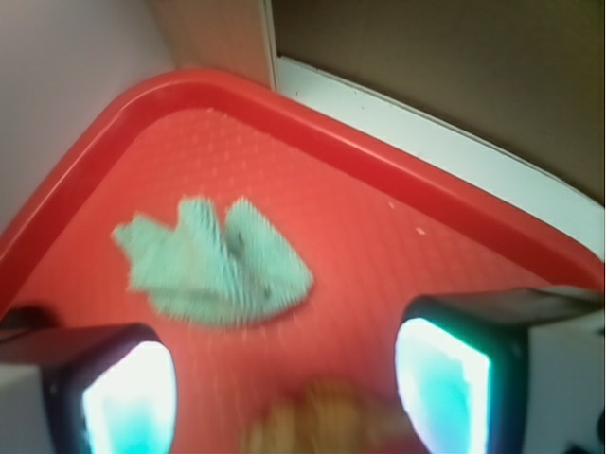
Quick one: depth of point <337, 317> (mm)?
~141 mm
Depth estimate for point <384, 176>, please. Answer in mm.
~153 mm
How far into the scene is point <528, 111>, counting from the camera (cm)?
~14.6 cm
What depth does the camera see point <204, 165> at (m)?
~0.170 m
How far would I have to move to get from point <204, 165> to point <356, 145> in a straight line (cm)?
~8.1 cm
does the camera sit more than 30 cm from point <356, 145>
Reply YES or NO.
NO
